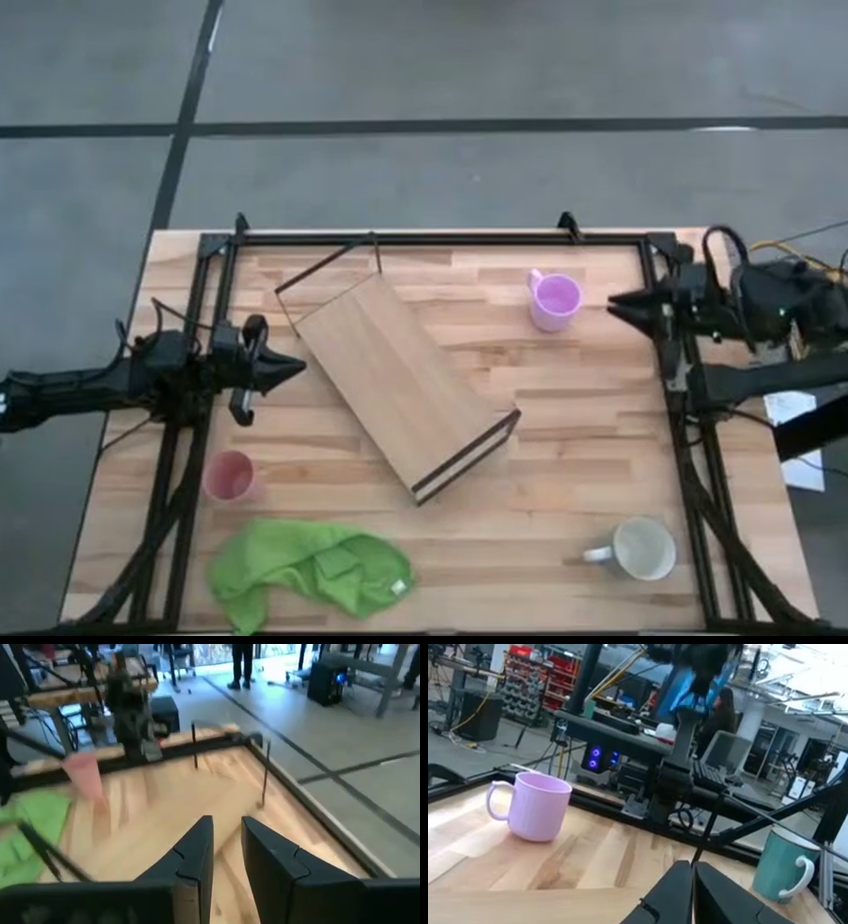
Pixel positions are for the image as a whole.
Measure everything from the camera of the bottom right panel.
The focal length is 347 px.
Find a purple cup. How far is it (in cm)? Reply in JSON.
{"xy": [535, 804], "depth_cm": 52.8}
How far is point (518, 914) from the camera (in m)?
0.342
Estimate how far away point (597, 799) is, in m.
0.827
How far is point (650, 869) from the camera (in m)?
0.612
